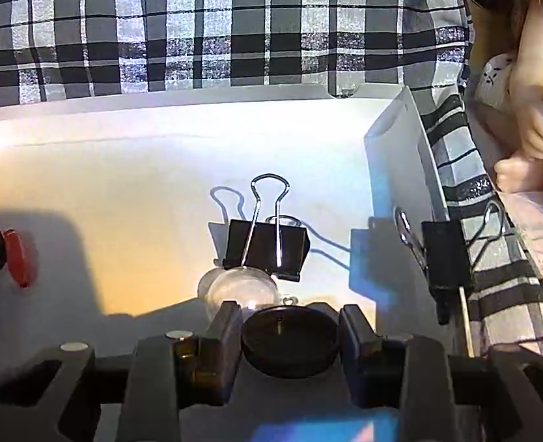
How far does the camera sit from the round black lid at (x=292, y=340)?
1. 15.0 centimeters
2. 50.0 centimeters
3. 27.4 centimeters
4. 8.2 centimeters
1
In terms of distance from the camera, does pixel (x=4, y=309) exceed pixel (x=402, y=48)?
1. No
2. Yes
1
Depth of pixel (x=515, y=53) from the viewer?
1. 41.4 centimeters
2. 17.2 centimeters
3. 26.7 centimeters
3
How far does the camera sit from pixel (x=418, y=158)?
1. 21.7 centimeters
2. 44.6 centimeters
1
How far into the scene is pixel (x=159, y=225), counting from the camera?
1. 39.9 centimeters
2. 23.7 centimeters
2
